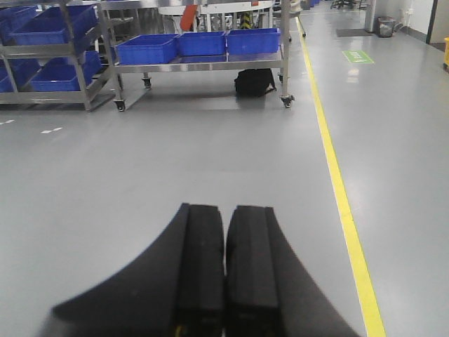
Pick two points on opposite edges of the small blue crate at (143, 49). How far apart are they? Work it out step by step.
Actual span ≈ 48.7 cm
Opposite edges: (117, 51), (176, 48)
Apparent span = sqrt((176 - 117)^2 + (51 - 48)^2) = 59 px
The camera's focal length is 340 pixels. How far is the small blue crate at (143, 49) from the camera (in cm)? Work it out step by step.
Depth = focal length * actual span / apparent span = 340 * 48.7 / 59 = 280.6 cm
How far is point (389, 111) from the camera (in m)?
2.594
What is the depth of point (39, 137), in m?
2.512
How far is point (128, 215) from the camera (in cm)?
162.6
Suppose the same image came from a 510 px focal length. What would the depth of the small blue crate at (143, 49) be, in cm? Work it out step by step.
Depth = focal length * actual span / apparent span = 510 * 48.7 / 59 = 421.0 cm
